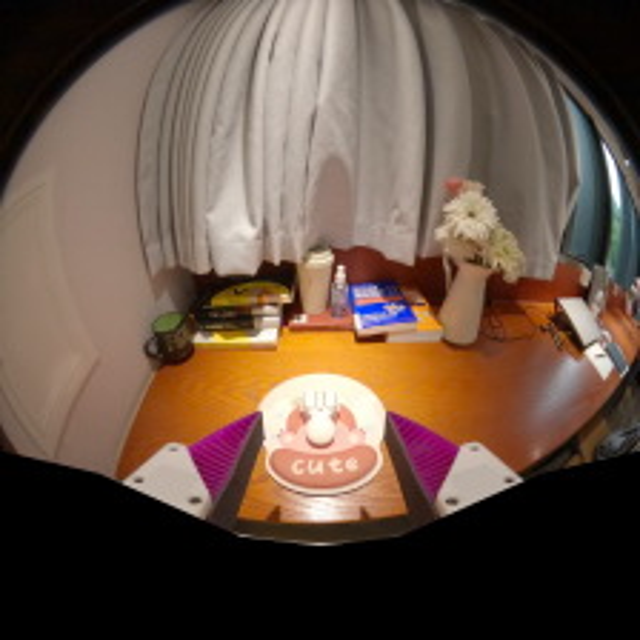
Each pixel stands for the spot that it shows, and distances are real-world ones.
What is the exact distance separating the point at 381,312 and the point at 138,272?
0.577 meters

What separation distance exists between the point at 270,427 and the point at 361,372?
0.717 feet

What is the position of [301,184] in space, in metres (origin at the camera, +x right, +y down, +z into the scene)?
(-0.036, -0.255, 0.424)

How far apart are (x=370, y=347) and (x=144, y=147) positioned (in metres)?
0.703

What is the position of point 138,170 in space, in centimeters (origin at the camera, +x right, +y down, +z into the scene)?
(-38.3, -31.4, 33.8)

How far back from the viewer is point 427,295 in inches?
29.55

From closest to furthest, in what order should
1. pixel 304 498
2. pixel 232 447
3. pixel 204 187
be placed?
pixel 232 447 → pixel 304 498 → pixel 204 187

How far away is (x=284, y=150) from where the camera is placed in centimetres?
38.0

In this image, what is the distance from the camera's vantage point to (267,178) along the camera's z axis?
398 mm

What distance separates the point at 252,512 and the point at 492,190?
0.922m

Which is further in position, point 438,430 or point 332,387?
point 332,387

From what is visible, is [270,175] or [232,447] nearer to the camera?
[232,447]

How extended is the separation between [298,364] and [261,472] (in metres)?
0.253

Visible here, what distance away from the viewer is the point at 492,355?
533mm

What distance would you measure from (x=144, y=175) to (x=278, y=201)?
316 mm

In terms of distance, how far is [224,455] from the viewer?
9.9 cm

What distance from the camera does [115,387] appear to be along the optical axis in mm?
340

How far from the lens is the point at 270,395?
17.96 inches

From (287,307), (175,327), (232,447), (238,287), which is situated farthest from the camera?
(287,307)

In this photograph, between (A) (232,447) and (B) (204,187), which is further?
(B) (204,187)

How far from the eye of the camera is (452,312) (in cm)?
55.6

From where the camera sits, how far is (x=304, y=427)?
40.0cm

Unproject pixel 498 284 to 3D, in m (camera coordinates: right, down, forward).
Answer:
(0.649, -0.128, 0.735)
